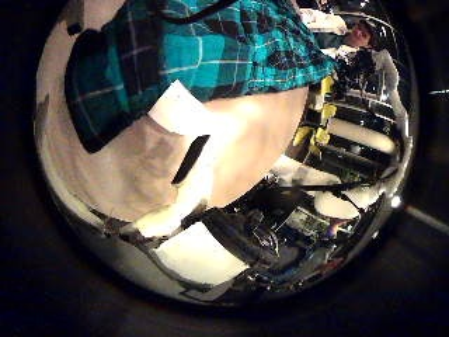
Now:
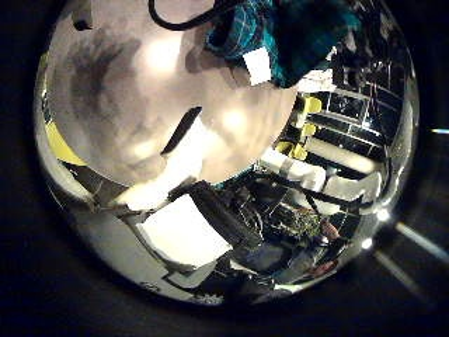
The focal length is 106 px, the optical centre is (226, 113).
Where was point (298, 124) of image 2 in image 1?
[317, 106]
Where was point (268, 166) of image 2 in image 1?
[280, 174]
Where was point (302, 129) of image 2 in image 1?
[322, 111]
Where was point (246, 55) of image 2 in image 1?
[157, 110]
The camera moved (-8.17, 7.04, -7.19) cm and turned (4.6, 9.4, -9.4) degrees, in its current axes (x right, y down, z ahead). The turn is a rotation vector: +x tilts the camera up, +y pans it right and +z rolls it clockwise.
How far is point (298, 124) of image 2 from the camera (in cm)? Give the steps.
Match in image 1: (317, 106)
Lens distortion: too large to triangulate
Estimated depth ≈ 339.7 cm
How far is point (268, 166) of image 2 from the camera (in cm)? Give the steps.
Match in image 1: (280, 174)
Lens distortion: too large to triangulate
Estimated depth ≈ 43.9 cm
